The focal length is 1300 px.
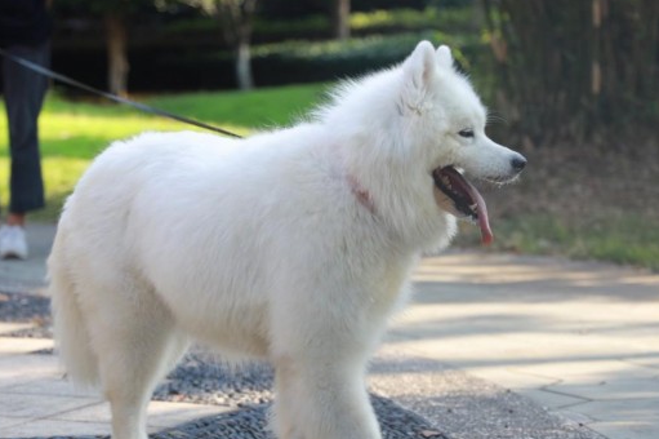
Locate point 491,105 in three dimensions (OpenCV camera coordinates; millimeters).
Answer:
(1611, -1132, 12922)

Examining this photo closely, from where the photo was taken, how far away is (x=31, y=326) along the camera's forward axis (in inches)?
287

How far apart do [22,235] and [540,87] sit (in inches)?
219

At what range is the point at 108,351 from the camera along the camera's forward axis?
4596 millimetres

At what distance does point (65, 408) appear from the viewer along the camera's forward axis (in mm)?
5496

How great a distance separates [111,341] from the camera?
458cm

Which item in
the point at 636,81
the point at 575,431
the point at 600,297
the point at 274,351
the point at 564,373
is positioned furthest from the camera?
the point at 636,81

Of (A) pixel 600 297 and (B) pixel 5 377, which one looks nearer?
(B) pixel 5 377

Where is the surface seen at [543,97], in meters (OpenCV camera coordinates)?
(2.06, -1.17, 12.56)

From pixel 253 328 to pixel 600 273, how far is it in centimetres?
511

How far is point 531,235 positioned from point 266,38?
3214 cm

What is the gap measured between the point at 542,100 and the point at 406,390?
717cm

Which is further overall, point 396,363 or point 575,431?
point 396,363

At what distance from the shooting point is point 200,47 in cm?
4001

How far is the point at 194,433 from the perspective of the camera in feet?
16.9

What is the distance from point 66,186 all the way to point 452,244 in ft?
12.9

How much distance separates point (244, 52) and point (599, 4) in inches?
931

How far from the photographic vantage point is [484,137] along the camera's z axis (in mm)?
4283

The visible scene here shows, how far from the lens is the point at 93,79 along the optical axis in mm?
39319

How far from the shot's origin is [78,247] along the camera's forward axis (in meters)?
4.70

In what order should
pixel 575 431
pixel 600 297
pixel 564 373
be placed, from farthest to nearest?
pixel 600 297
pixel 564 373
pixel 575 431

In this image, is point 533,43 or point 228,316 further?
point 533,43

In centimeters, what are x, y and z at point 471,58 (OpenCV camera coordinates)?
(150, -169, 1374)
